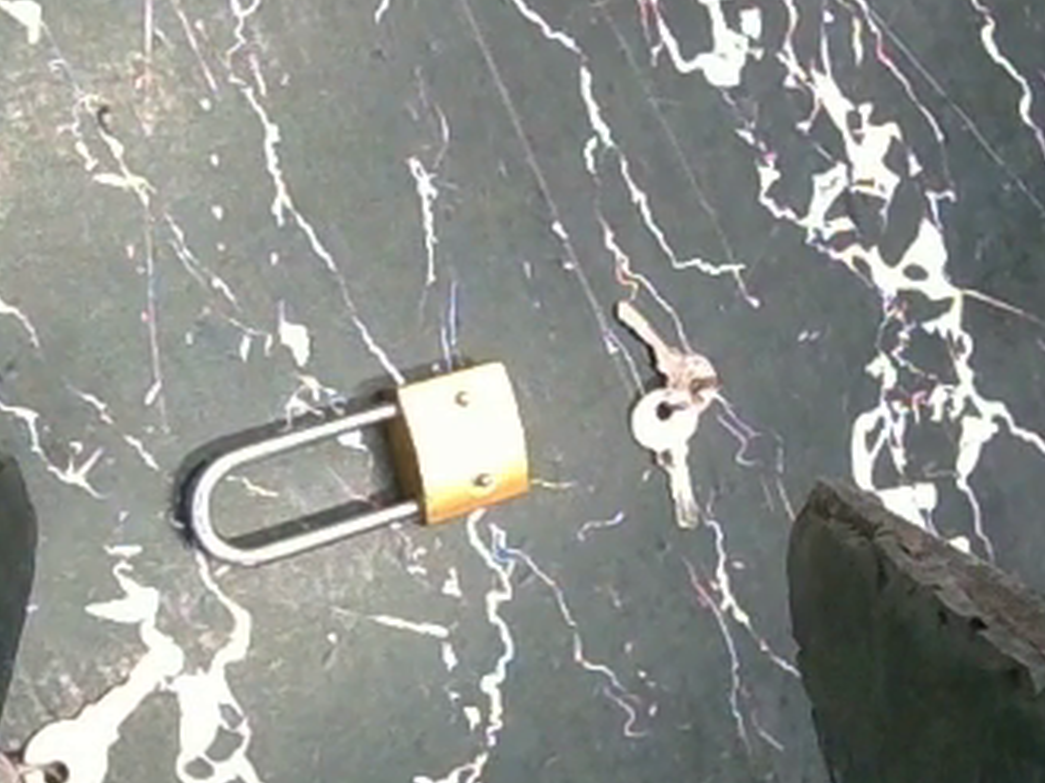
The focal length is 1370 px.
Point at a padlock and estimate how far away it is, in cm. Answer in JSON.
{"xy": [459, 440], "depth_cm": 28.6}
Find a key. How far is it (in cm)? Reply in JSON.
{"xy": [664, 418], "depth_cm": 32.5}
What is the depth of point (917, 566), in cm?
11.2
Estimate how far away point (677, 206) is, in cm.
33.0
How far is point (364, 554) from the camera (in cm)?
28.9
